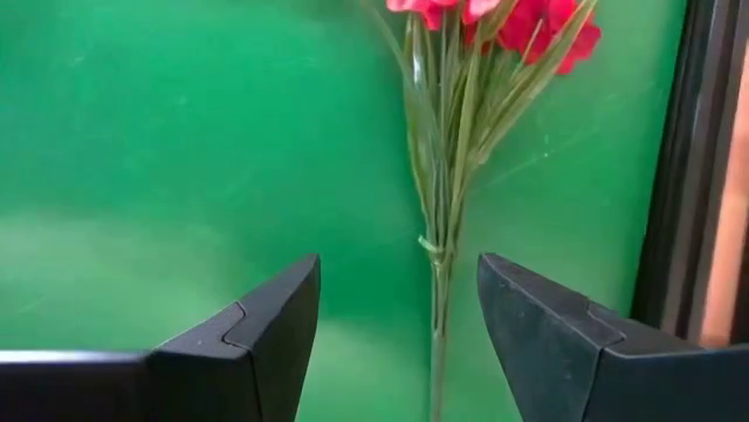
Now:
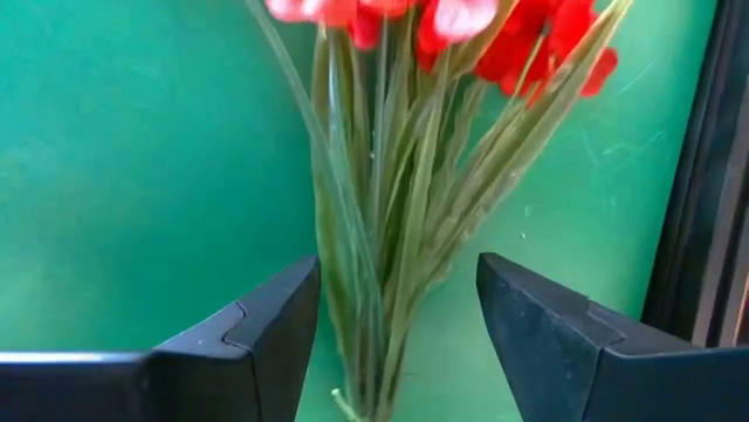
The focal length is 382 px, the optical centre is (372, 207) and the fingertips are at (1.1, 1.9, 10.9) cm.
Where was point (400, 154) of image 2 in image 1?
[455, 90]
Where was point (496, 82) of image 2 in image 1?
[515, 51]
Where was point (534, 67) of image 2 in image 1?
[537, 40]
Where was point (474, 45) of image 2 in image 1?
[492, 17]
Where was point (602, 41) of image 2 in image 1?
[582, 18]
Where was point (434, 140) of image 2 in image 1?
[476, 85]
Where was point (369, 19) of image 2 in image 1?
[435, 11]
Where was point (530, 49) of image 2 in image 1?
[534, 28]
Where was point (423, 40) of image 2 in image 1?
[464, 18]
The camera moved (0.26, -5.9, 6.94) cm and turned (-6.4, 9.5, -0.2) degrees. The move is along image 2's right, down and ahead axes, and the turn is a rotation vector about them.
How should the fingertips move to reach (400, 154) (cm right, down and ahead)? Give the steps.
In image 1: (455, 90)
Lens distortion: small
With the camera's turn undone = (455, 90) rotated by (6.4, -9.5, 0.2) degrees = (393, 45)
Parallax in y = 45 − 154 = -109 px
Pixels from centre = 45 − 207 = -162 px
Depth = (focal length × move down − pixels from centre × move ahead) / parallax = (382 × (-5.9) − (-162) × 6.94) / (-109) = (-2253.8 − (-1124.28)) / (-109) = -1129.52 / (-109) = 10.4 cm
Right of the camera = (x − centre x) × depth / focal length = (400 − 372) × 10.4 / 382 = 0.8 cm
Down from the camera = (y − centre y) × depth / focal length = (154 − 207) × 10.4 / 382 = -1.4 cm
From the fingertips = (right, down, depth) − fingertips = (0.8, -1.4, 10.4) − (1.1, 1.9, 10.9) = (-0.3, -3.3, -0.5) cm
Between the fingers? no
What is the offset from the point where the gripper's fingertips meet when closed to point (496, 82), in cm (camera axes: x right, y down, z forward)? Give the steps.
In image 1: (515, 51)
Lens distortion: small
With the camera's turn undone = (515, 51) rotated by (6.4, -9.5, 0.2) degrees = (452, 8)
Parallax in y = 8 − 82 = -74 px
Pixels from centre = 8 − 207 = -199 px
Depth = (focal length × move down − pixels from centre × move ahead) / parallax = (382 × (-5.9) − (-199) × 6.94) / (-74) = (-2253.8 − (-1381.06)) / (-74) = -872.74 / (-74) = 11.8 cm
Right of the camera = (x − centre x) × depth / focal length = (496 − 372) × 11.8 / 382 = 3.8 cm
Down from the camera = (y − centre y) × depth / focal length = (82 − 207) × 11.8 / 382 = -3.9 cm
From the fingertips = (right, down, depth) − fingertips = (3.8, -3.9, 11.8) − (1.1, 1.9, 10.9) = (2.7, -5.8, 0.9) cm
Between the fingers? no
